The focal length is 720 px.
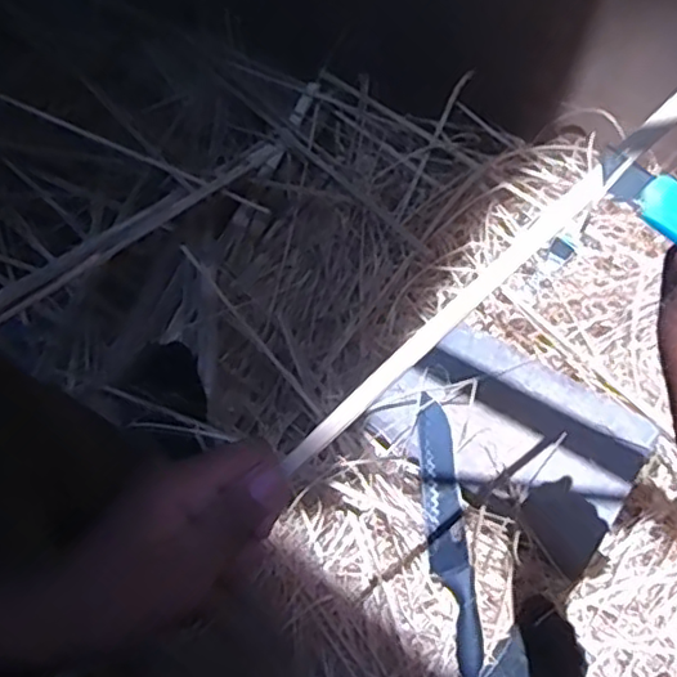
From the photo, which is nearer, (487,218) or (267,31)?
(487,218)

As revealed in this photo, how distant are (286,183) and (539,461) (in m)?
0.549

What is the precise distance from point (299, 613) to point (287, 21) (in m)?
0.882

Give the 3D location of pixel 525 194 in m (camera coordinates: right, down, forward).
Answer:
(0.252, -0.193, 0.990)

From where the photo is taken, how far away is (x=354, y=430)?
825mm

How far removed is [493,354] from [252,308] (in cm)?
32.3

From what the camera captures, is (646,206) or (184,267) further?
(184,267)

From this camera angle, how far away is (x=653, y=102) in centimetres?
91.2

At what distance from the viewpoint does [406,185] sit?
102.8 centimetres

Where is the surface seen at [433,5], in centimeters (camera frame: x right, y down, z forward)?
(13.5, -47.6, 105.9)

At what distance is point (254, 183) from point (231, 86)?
208mm

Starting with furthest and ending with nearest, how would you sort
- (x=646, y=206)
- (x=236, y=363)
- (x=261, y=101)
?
(x=261, y=101)
(x=236, y=363)
(x=646, y=206)

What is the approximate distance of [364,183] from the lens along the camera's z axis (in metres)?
1.051

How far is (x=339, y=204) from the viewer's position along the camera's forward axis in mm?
1047

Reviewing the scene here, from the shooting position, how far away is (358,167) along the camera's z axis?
1.075m

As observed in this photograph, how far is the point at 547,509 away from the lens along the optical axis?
2.496 feet

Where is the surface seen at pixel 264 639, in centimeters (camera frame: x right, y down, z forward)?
(-7.5, 30.4, 71.0)

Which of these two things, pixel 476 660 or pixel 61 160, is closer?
pixel 476 660

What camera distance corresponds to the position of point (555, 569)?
2.501 ft

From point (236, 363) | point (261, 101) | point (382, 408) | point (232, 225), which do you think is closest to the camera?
point (382, 408)

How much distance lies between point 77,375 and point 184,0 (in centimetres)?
66.0

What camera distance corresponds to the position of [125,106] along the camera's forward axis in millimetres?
1171

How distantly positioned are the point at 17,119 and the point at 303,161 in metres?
0.417
